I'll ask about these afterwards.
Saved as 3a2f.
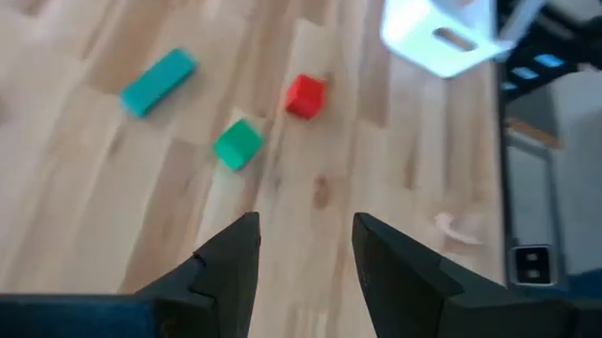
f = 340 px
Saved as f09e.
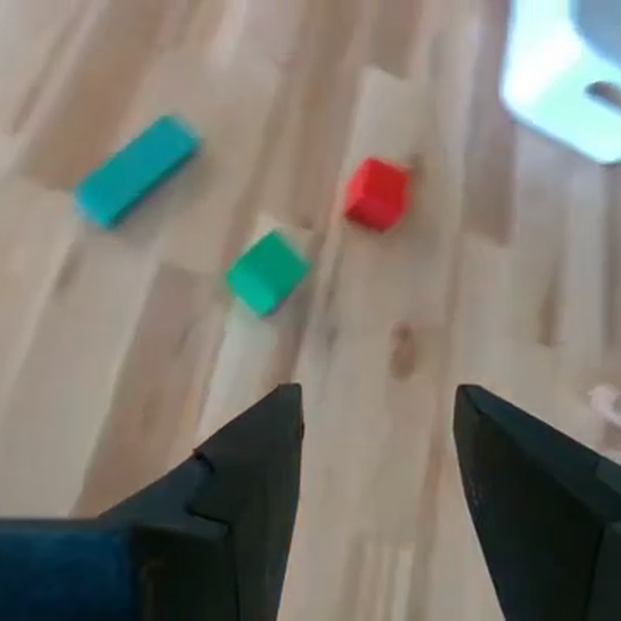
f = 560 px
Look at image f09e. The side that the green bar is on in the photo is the left.
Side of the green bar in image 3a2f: left.
